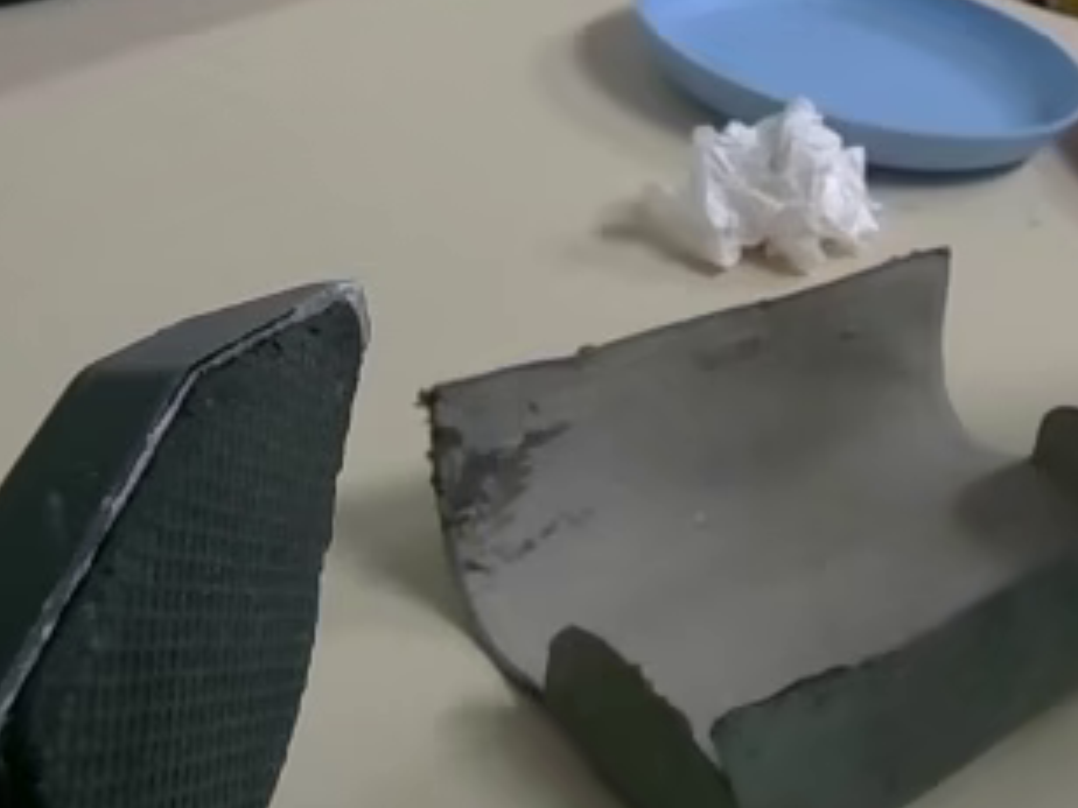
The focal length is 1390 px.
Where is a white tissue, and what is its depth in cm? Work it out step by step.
Pixel: (778, 187)
Endpoints: (648, 226), (862, 171)
Span in the image = sqrt((862 - 648)**2 + (226 - 171)**2) = 221 px
Actual span ~ 7.4 cm
Depth = focal length * actual span / span in the image = 1390 * 7.4 / 221 = 46.5 cm
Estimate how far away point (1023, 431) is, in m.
0.378
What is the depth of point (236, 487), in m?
0.080
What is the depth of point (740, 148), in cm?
44.7
